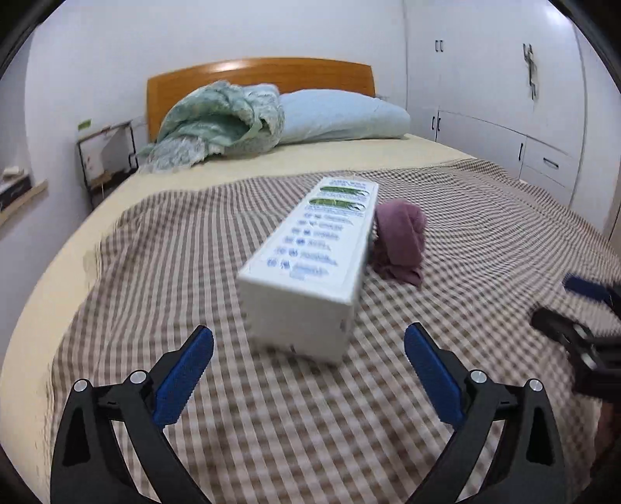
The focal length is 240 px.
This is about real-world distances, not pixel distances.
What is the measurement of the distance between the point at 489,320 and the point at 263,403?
21.7 cm

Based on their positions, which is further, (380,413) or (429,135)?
(429,135)

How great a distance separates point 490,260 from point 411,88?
222.8 centimetres

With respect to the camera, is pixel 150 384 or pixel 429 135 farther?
pixel 429 135

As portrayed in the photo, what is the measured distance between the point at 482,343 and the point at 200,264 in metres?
0.304

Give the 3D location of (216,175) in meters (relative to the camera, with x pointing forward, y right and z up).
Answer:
(0.628, -0.264, 0.247)

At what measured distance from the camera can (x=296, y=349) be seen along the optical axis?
158 mm

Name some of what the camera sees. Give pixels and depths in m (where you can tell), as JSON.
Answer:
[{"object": "crumpled purple cloth", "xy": [400, 240], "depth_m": 0.210}, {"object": "black wire rack", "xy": [107, 155]}, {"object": "checked bedspread", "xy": [194, 240], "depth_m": 0.300}, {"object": "pale blue pillow", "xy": [342, 116], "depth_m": 1.007}, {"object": "wooden headboard", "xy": [260, 72], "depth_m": 1.248}, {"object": "long white carton", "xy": [311, 264], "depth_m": 0.141}]

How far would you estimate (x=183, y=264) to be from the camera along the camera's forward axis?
25.8cm

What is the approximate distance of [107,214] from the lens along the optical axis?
0.455 meters

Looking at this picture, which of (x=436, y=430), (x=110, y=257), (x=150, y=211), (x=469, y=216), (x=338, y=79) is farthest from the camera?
(x=338, y=79)

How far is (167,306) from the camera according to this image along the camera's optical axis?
0.672 ft

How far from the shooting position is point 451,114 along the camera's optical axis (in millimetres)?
1390

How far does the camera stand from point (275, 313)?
142 millimetres

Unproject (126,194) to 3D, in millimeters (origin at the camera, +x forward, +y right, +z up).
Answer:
(583, -580, 214)

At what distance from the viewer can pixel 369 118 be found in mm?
1048

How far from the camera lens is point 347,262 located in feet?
0.467

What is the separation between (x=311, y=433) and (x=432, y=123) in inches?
88.67
